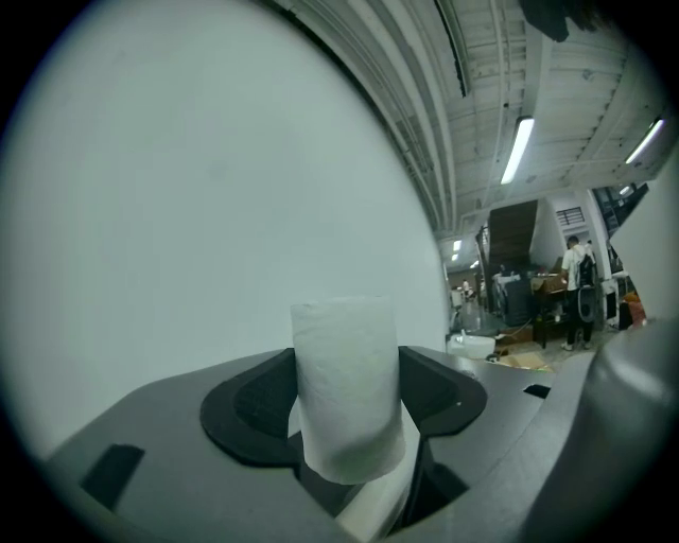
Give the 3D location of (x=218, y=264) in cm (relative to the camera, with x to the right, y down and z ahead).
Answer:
(-10.3, -0.6, 11.3)

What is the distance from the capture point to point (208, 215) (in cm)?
10.9

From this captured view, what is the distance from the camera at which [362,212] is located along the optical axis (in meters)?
0.365

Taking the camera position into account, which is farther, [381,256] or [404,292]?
[404,292]

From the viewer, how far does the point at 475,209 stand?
2851mm

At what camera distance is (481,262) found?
4122 mm

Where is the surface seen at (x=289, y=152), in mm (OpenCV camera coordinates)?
(-80, -178, 199)

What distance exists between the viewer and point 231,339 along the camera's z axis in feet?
0.363

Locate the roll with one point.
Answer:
(346, 382)

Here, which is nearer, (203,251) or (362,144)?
(203,251)

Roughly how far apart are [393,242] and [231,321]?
51.4 centimetres

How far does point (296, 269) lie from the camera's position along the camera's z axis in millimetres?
181

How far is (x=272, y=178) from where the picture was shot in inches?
6.70

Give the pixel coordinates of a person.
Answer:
[575, 277]

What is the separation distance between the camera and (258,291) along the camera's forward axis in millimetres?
139

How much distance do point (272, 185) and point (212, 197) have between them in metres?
0.075

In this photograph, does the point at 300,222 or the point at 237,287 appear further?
the point at 300,222

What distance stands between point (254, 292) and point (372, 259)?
27.6cm

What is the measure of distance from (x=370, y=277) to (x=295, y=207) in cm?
21.0
